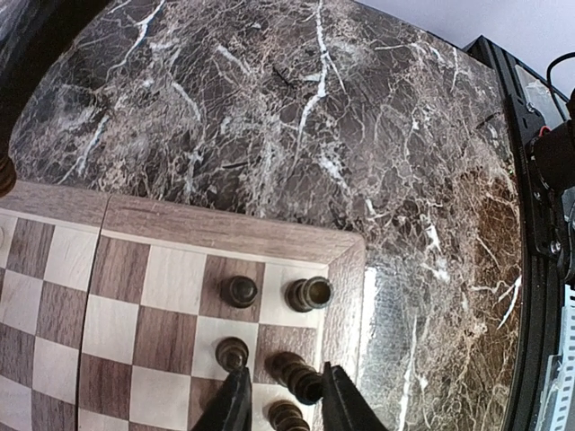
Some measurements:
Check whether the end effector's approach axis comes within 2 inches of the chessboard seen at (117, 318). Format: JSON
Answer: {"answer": false}
